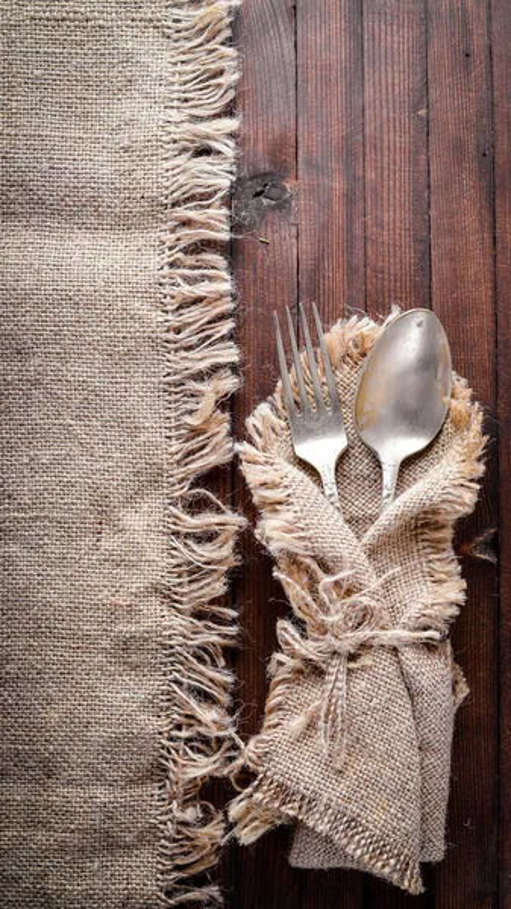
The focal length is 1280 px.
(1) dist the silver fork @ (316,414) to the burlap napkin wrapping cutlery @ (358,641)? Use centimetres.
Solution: 11 centimetres
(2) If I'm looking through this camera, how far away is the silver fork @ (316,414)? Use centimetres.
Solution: 59 centimetres
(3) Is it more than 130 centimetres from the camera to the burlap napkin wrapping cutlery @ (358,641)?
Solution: no
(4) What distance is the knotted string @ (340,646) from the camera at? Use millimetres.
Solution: 566 millimetres
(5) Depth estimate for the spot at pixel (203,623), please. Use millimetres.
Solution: 597 millimetres
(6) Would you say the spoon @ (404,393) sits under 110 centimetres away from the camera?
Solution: yes
